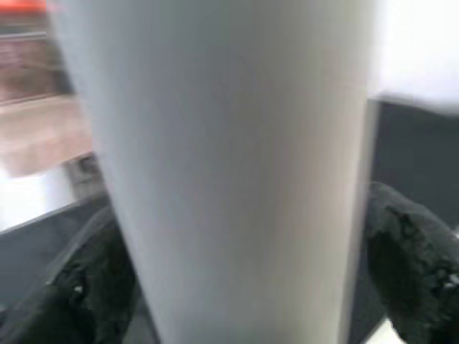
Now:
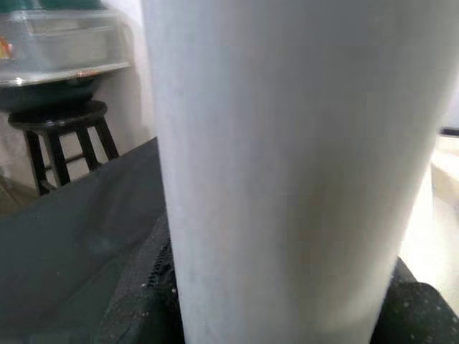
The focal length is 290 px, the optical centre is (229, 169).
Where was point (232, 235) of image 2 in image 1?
out of view
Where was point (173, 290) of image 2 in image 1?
on the gripper
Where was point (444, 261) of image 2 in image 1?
out of view
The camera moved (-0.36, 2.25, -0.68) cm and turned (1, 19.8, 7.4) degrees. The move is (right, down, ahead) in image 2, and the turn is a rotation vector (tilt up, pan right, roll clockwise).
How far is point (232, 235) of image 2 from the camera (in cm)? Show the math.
Same point in image 1: out of view, so can't triangulate
Depth: about 5.1 cm
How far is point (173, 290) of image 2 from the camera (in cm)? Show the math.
Same point in image 1: it moves with the camera, so can't triangulate
Depth: about 6.1 cm
